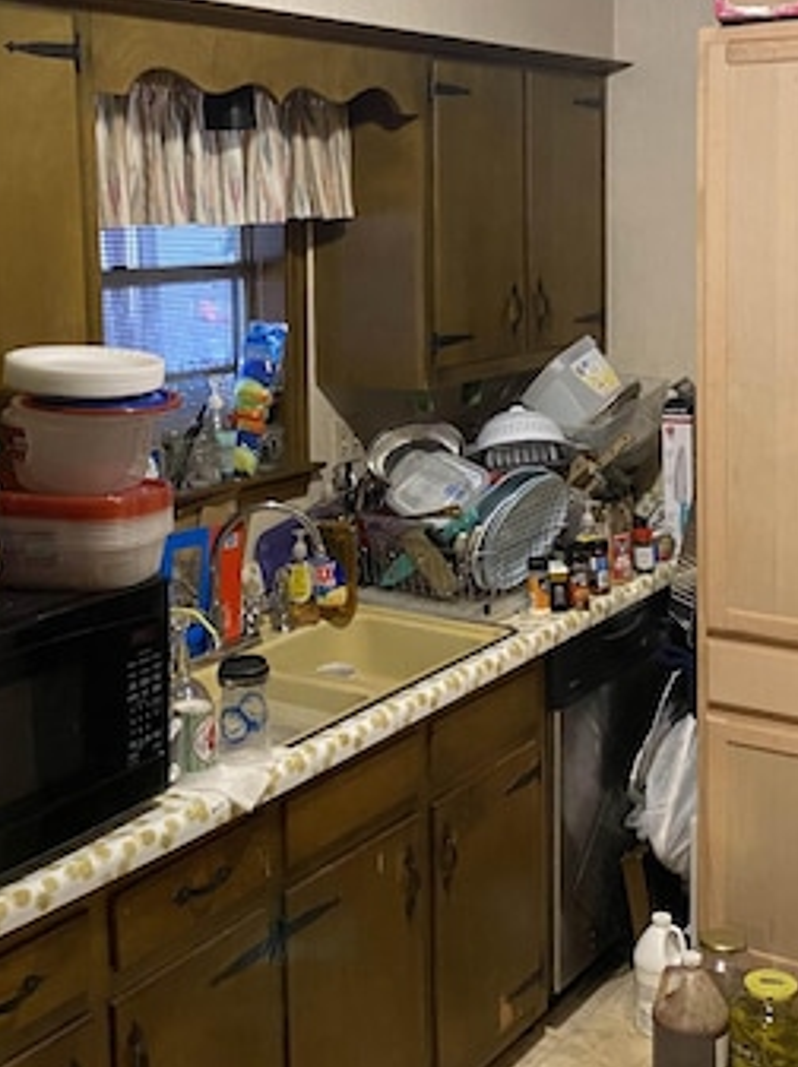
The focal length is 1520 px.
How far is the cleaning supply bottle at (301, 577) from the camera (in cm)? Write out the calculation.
Opposite edges: (298, 536), (298, 627)
Real size ≈ 18.9 cm
Size in the image = 627 - 536 = 91 px
Depth = focal length × real size / size in the image = 1520 × 18.9 / 91 = 315.7 cm
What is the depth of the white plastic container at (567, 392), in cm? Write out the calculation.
Opposite edges: (596, 340), (528, 408)
Real size ≈ 24.1 cm
Size in the image = √((596 - 528)² + (408 - 340)²) = 96 px
Depth = focal length × real size / size in the image = 1520 × 24.1 / 96 = 381.6 cm
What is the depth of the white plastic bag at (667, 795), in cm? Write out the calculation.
Opposite edges: (686, 713), (674, 874)
Real size ≈ 36.4 cm
Size in the image = √((686 - 674)² + (874 - 713)²) = 161 px
Depth = focal length × real size / size in the image = 1520 × 36.4 / 161 = 343.7 cm
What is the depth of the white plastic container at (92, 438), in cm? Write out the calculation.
Opposite edges: (2, 416), (177, 411)
Real size ≈ 25.5 cm
Size in the image = √((177 - 2)² + (416 - 411)²) = 175 px
Depth = focal length × real size / size in the image = 1520 × 25.5 / 175 = 221.5 cm
